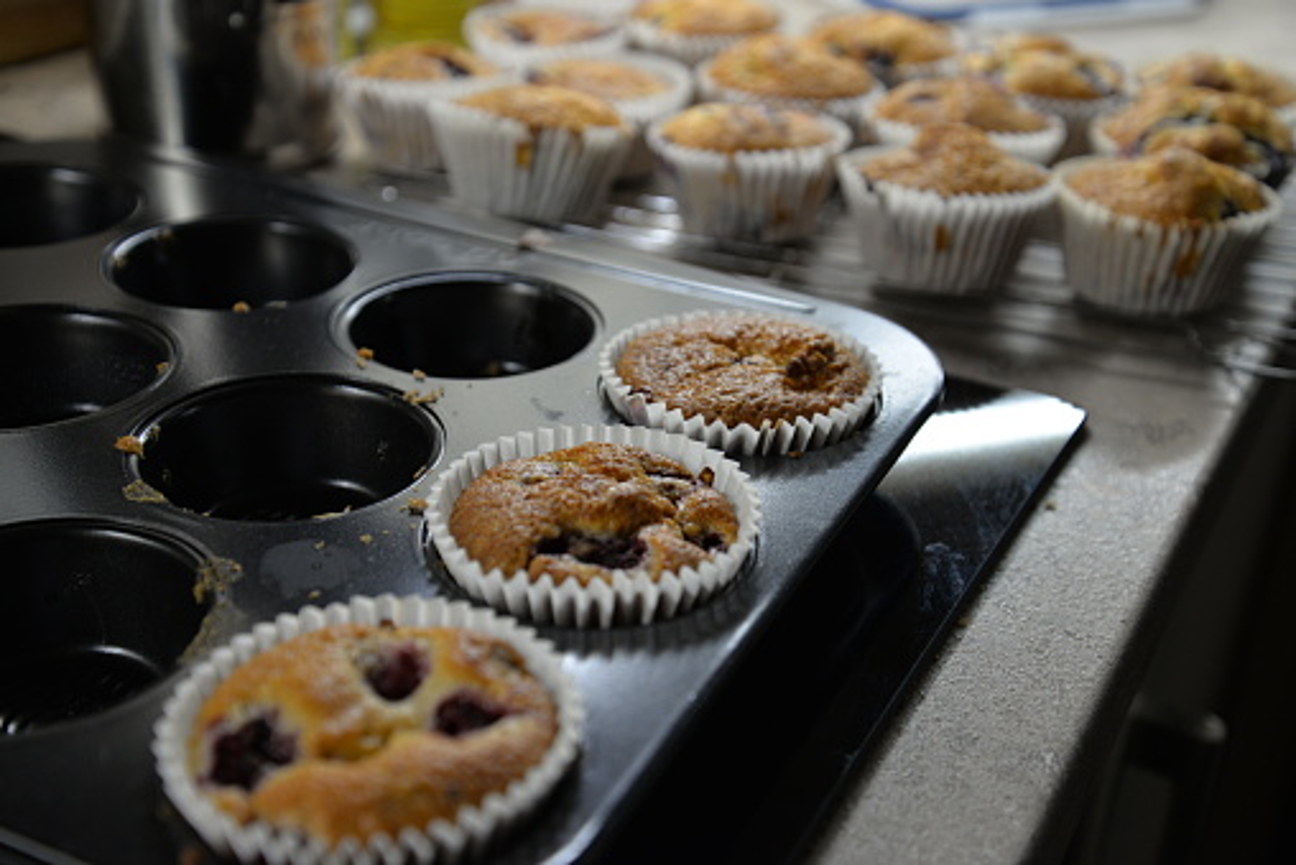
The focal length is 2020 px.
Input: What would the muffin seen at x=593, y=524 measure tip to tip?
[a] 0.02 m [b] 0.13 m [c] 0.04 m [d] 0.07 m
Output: [d]
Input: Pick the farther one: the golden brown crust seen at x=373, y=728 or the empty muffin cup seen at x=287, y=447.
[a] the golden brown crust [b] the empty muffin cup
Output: [b]
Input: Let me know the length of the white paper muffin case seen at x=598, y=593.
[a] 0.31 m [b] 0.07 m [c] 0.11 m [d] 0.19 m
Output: [b]
